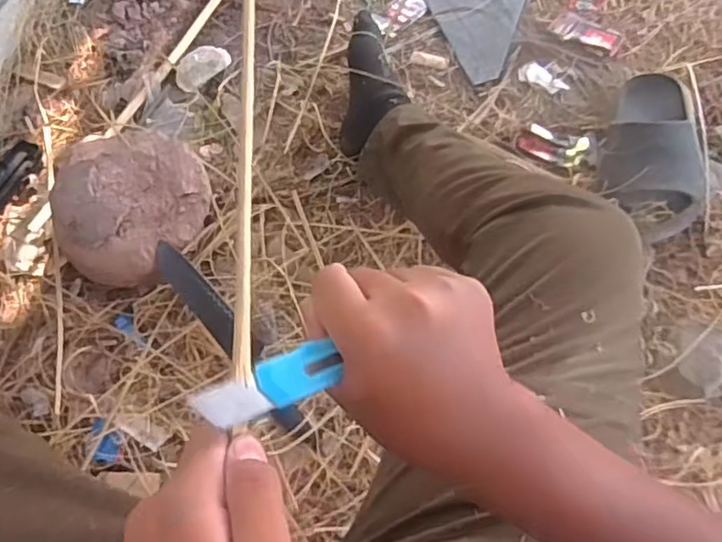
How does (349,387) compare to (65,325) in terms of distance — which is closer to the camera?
(349,387)

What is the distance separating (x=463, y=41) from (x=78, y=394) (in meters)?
0.786

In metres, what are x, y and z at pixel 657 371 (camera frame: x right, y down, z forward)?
(0.327, 0.107, 0.775)

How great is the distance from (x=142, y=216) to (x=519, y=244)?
18.57 inches

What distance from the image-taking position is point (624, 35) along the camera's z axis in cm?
99.7

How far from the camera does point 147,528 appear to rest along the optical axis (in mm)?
250

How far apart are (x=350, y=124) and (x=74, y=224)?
418 mm

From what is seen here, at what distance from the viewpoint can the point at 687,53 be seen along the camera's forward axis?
974 millimetres

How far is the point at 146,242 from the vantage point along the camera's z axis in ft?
2.547

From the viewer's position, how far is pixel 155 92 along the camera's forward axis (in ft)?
3.086

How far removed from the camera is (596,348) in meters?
0.496

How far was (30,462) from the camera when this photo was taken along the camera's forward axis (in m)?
0.445

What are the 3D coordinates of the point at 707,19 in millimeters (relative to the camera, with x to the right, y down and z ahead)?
(520, -388, 991)

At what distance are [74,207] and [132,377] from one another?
228 mm

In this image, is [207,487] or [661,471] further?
[661,471]

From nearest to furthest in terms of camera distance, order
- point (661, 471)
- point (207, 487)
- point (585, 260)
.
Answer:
point (207, 487), point (585, 260), point (661, 471)

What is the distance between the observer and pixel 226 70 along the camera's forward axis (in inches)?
38.26

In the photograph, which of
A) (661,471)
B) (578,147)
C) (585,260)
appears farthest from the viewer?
(578,147)

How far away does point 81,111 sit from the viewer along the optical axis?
36.68 inches

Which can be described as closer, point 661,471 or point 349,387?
point 349,387

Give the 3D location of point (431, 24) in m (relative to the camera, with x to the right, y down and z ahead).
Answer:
(0.115, -0.420, 1.034)

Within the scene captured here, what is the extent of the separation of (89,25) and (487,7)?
0.684 metres

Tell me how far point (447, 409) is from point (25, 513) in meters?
0.300
